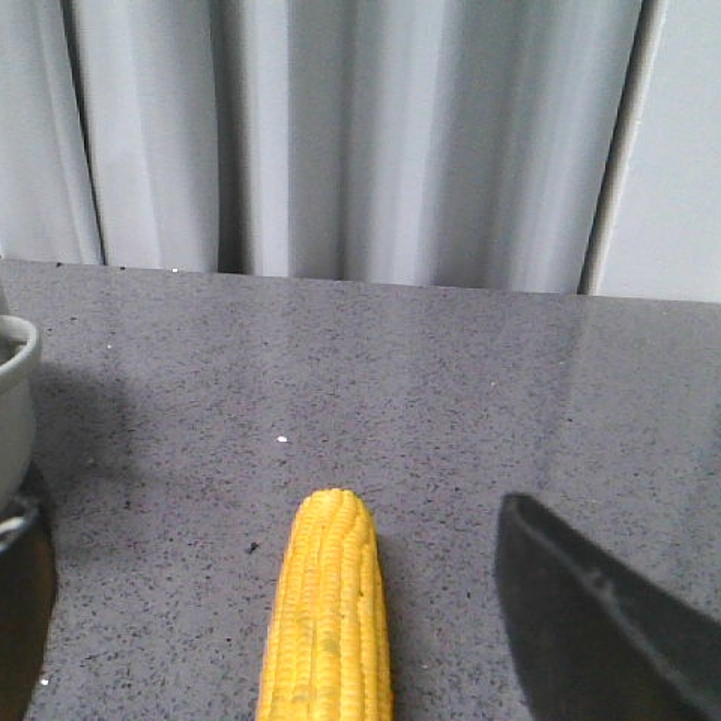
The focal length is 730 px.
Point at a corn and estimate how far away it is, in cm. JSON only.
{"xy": [326, 646], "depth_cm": 28.2}
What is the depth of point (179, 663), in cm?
33.3
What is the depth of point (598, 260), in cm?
65.6
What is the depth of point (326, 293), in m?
0.667
